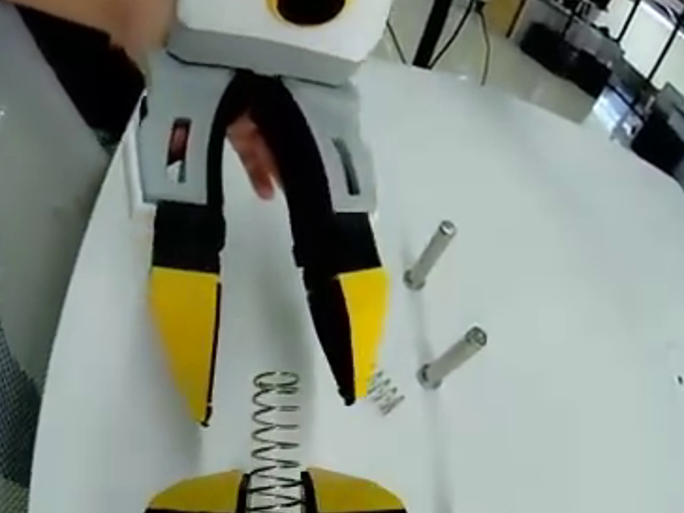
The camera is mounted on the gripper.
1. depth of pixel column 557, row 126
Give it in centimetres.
59.8 centimeters
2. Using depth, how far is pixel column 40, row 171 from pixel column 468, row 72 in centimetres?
329.3 centimeters
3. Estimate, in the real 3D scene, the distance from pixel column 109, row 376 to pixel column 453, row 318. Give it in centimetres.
22.2 centimeters
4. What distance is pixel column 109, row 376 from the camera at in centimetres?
18.0 centimeters
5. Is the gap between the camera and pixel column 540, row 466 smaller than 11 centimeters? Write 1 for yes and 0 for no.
0
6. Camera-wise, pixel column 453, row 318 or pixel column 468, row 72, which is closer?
pixel column 453, row 318
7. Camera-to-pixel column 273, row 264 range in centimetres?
25.5 centimeters
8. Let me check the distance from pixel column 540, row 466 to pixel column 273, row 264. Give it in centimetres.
22.8 centimeters
